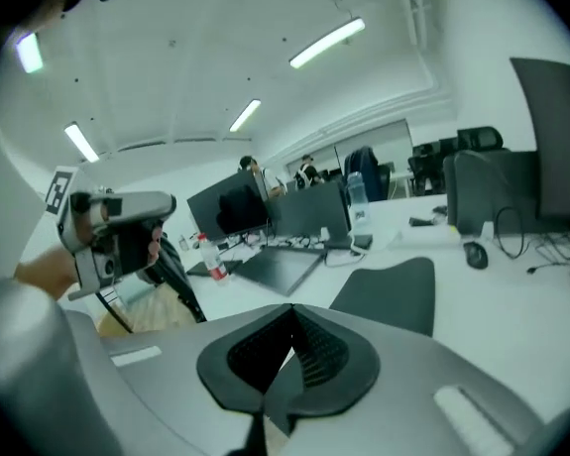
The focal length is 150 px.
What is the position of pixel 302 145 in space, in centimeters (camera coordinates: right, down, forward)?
(44.2, -214.3, 355.3)

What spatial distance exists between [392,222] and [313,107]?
3652 mm

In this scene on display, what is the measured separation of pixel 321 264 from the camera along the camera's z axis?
19.83 inches

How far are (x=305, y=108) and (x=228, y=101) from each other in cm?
183.5

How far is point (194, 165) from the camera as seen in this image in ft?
12.091

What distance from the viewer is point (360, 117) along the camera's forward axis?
2.317 meters

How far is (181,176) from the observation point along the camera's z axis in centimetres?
345.0

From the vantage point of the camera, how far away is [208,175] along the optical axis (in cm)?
392.0

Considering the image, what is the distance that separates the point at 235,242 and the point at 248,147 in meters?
4.749

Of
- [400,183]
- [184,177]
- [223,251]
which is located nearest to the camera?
[223,251]

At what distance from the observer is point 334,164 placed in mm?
3660

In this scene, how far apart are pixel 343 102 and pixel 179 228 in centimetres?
472.0

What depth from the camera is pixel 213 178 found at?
401.1cm

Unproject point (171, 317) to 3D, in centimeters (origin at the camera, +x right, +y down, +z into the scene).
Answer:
(-161.2, 125.1, 164.1)

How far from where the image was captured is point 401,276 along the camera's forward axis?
11.91 inches

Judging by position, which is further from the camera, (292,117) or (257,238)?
(292,117)

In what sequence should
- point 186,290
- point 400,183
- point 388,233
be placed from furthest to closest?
point 400,183 > point 186,290 > point 388,233

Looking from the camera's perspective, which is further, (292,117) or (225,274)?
(292,117)

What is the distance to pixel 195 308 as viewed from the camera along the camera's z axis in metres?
0.684

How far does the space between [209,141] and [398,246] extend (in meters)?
5.227

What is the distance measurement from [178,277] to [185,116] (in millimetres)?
3962

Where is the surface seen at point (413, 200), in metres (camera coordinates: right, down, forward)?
(0.821, -0.180, 0.758)
